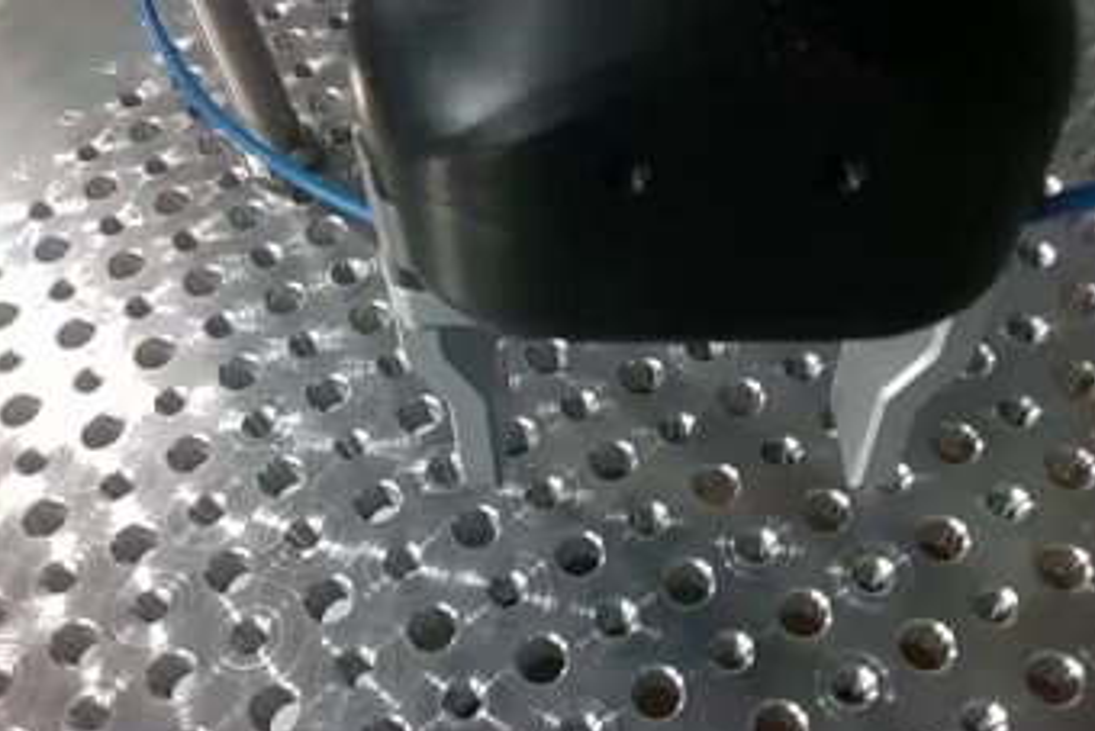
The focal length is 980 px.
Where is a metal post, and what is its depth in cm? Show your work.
Position in the image: (239, 46)
Opposite edges: (225, 83), (272, 63)
Apparent size = √((272 − 225)² + (83 − 63)²) = 51 px
Real size ≈ 1.1 cm
Distance from the camera = focal length × real size ÷ apparent size = 980 × 1.1 ÷ 51 = 21.1 cm
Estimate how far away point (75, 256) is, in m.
0.224
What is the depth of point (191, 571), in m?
0.179
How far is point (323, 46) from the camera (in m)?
0.259
